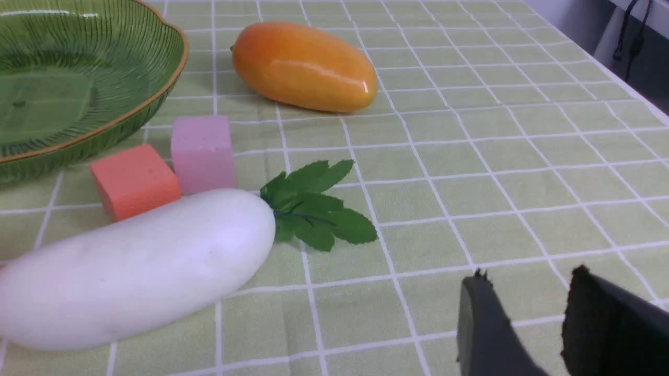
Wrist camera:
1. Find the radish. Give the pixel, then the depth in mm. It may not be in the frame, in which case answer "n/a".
(136, 269), 200 millimetres
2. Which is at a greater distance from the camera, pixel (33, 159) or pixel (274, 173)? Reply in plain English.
Between pixel (33, 159) and pixel (274, 173), the more distant from the lens is pixel (274, 173).
